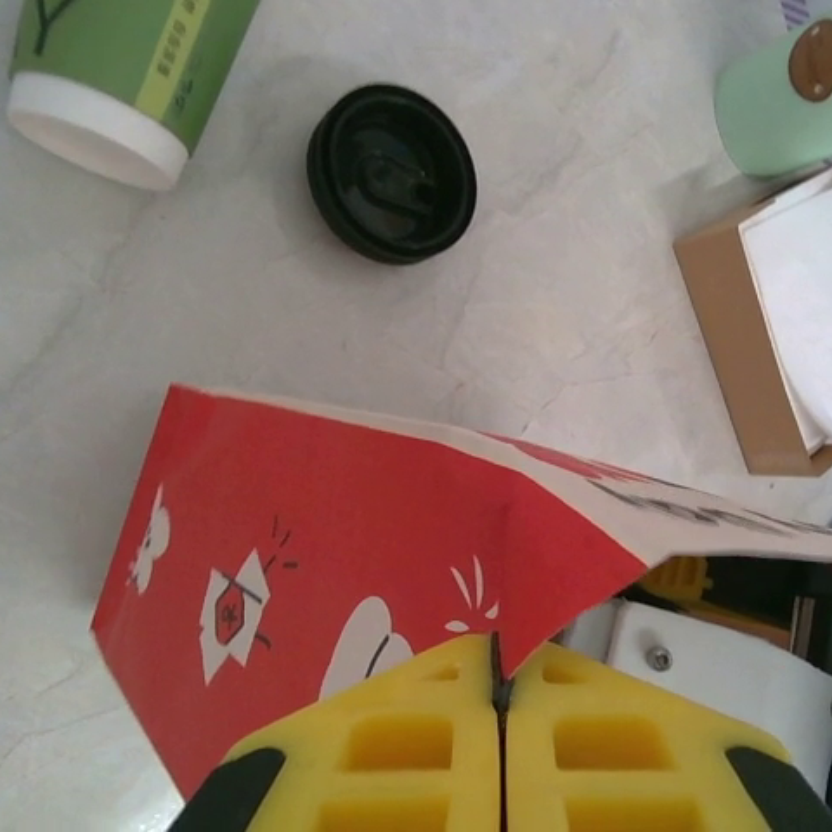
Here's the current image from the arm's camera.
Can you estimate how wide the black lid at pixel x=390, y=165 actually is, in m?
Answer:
0.088
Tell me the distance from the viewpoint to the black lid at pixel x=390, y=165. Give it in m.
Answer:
0.363
